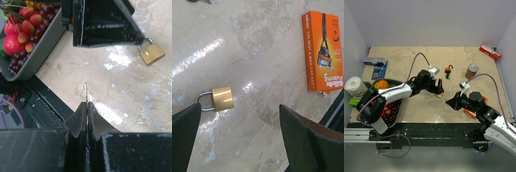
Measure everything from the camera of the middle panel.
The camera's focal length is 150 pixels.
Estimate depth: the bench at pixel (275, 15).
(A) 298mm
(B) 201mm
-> (A)
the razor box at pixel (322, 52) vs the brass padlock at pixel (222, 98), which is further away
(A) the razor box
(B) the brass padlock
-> (A)
